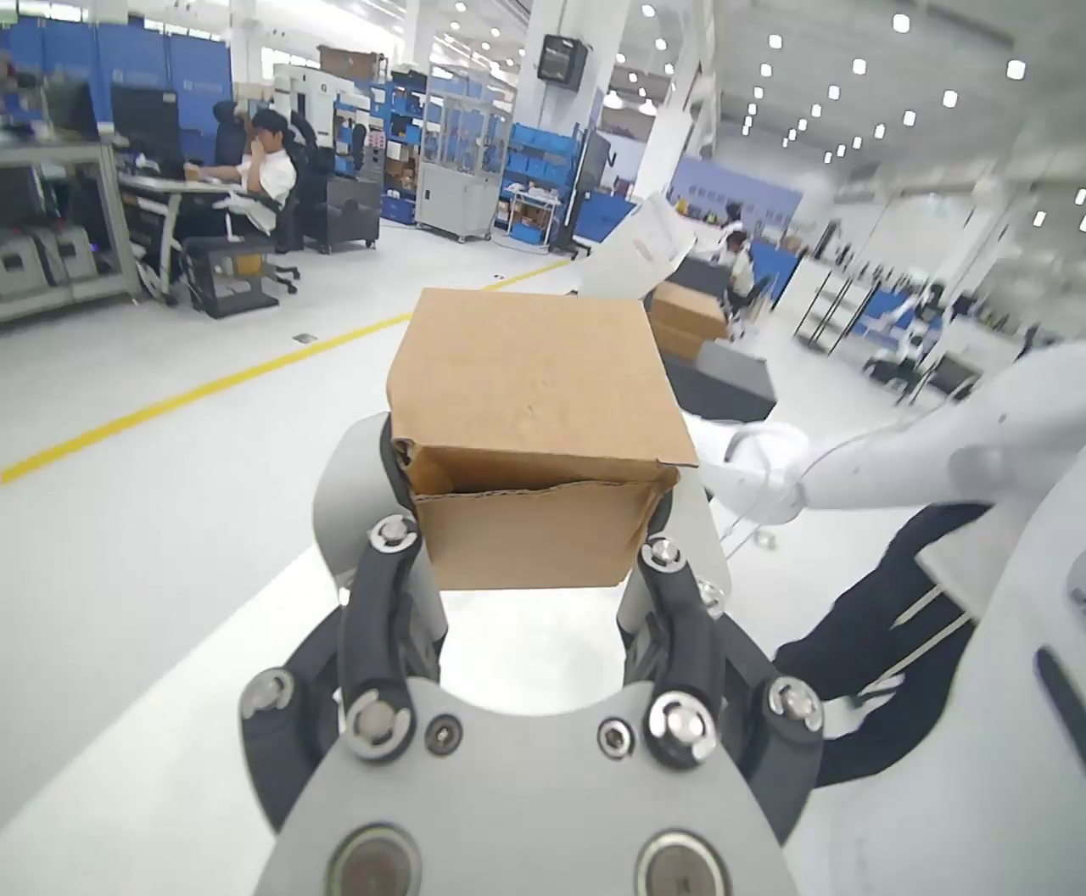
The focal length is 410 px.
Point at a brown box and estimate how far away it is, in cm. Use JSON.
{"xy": [540, 439], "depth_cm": 9.7}
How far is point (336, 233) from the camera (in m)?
3.93
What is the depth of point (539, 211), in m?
6.66
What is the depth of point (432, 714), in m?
0.06
